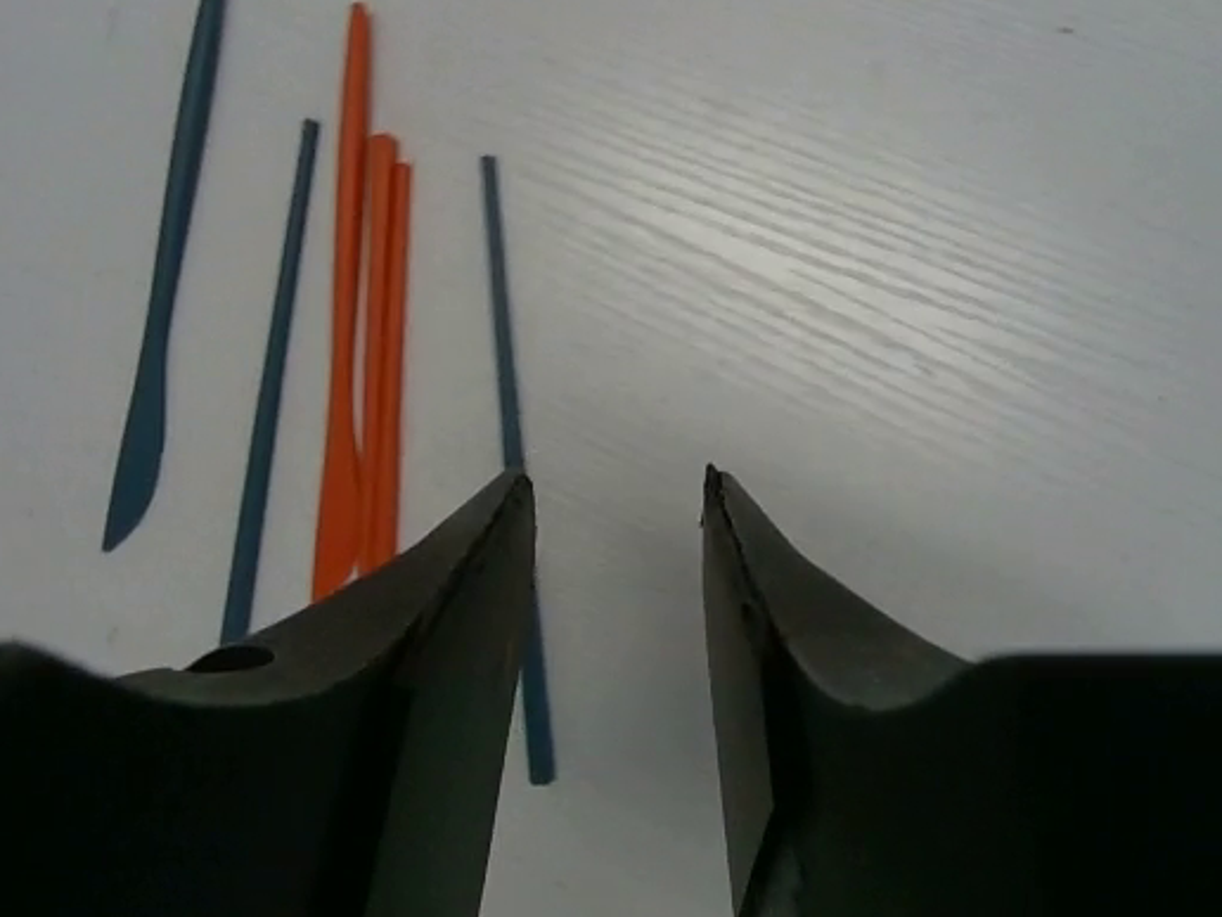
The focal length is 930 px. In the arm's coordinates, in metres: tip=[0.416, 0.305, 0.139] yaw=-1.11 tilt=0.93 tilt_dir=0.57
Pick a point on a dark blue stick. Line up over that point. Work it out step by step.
Dark blue stick: at (538, 695)
Spot straight below the gripper: (696, 462)
Gap right in the image ≈ -0.046 m
Gap up in the image ≈ -0.071 m
Image right, in the arm's axes = (cos(yaw), sin(yaw)) = (cos(-1.11), sin(-1.11)) = (0.445, -0.896)
Image up, in the arm's axes = (-sin(yaw), cos(yaw)) = (0.896, 0.445)
Move = gap right * image right + gap up * image up = -0.046 * (0.445, -0.896) + (-0.071) * (0.896, 0.445) = (-0.084, 0.010) m
New position = tip + move = (0.416, 0.305) + (-0.084, 0.010) = (0.332, 0.315) m
Length of the move = sqrt((-0.084)^2 + 0.010^2) = 0.085 m
Already lined up (within 0.02 m)? 0.085 >= 0.02, so no
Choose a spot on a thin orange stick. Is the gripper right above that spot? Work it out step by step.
Thin orange stick: at (337, 541)
Spot straight below the gripper: (696, 462)
Gap right in the image ≈ -0.110 m
Gap up in the image ≈ -0.027 m
Image right, in the arm's axes = (cos(yaw), sin(yaw)) = (cos(-1.11), sin(-1.11)) = (0.445, -0.896)
Image up, in the arm's axes = (-sin(yaw), cos(yaw)) = (0.896, 0.445)
Move = gap right * image right + gap up * image up = -0.110 * (0.445, -0.896) + (-0.027) * (0.896, 0.445) = (-0.073, 0.087) m
New position = tip + move = (0.416, 0.305) + (-0.073, 0.087) = (0.343, 0.392) m
Length of the move = sqrt((-0.073)^2 + 0.087^2) = 0.114 m
Lined up (within 0.02 m)? 0.114 >= 0.02, so no
